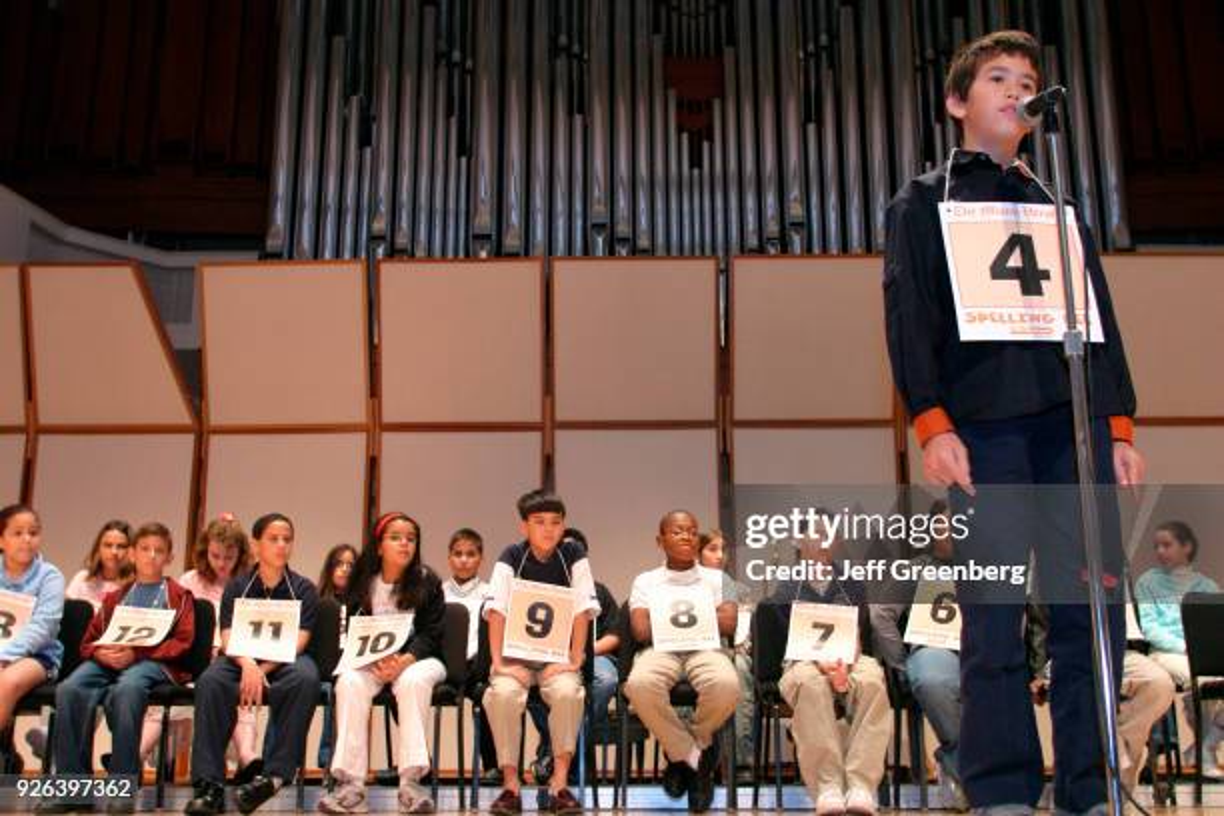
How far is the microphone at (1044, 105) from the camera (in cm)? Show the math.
Edge pixels: (1019, 103), (1063, 103)
Real size across the line of sight ≈ 8.1 cm
Size in pixels = 1063 - 1019 = 44 px
Focal length ≈ 1340 px
Depth = focal length × real size / size in pixels = 1340 × 8.1 / 44 = 246.7 cm
